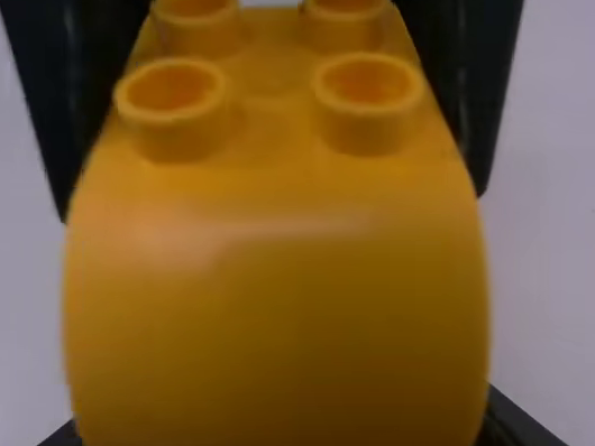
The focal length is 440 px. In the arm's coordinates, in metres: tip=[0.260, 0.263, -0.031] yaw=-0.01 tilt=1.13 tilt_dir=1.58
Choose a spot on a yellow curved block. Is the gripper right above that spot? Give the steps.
Yellow curved block: at (276, 334)
Going straight down, the gripper lands at: (302, 389)
Error right in the image ≈ 0.001 m
Error up in the image ≈ -0.017 m, ignoring height (the point only appears above the landing spot because of the viewpoint)
Image right, in the arm's axes = (cos(yaw), sin(yaw)) = (cos(-0.01), sin(-0.01)) = (1.000, -0.010)
Image up, in the arm's axes = (-sin(yaw), cos(yaw)) = (0.010, 1.000)
Move = error right × image right + error up × image up = 0.001 × (1.000, -0.010) + (-0.017) × (0.010, 1.000) = (0.001, -0.017) m
Target = tip + move = (0.260, 0.263) + (0.001, -0.017) = (0.261, 0.246) m
Distance to move = √(0.001² + (-0.017)²) = 0.017 m
Lined up (within 0.02 m)? 0.017 < 0.02, so yes
